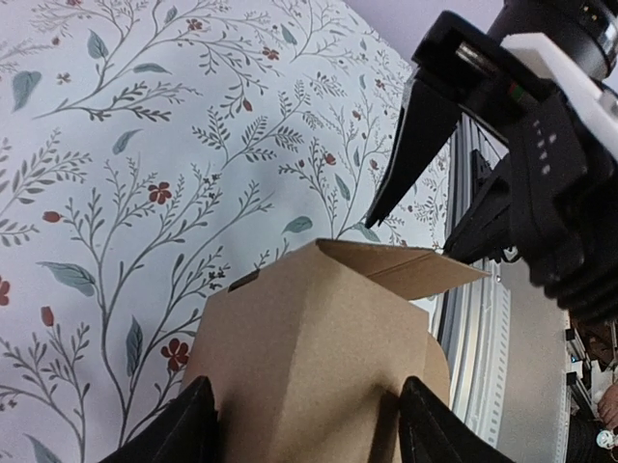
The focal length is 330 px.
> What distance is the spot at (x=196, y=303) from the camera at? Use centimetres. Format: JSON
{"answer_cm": 16.4}
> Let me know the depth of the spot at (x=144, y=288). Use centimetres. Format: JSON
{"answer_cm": 15.0}
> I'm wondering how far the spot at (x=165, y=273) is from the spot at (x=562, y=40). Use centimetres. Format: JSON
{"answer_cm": 20.9}
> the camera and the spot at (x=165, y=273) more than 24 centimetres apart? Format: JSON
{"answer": false}
